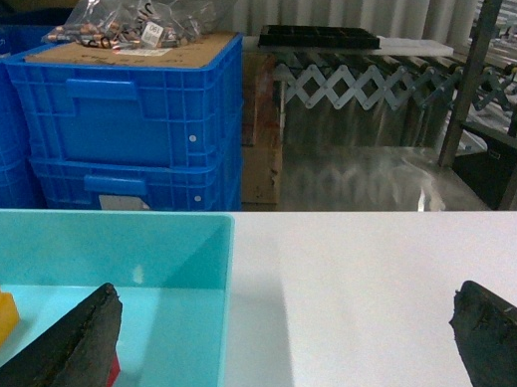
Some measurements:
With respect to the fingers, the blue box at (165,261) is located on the left.
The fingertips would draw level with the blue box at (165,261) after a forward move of 270 mm.
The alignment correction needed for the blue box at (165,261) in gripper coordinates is 101 mm left and 215 mm down.
